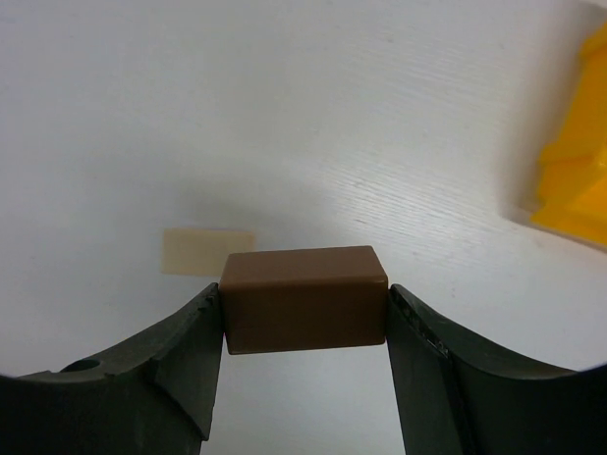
Checking pixel (403,312) against pixel (55,28), the farther from the camera turns out to be pixel (55,28).
Along the camera's viewing axis, pixel (159,155) is 322 millimetres out.
Pixel (222,149) is at a depth of 320 millimetres.
The depth at pixel (562,326) is 317 millimetres.
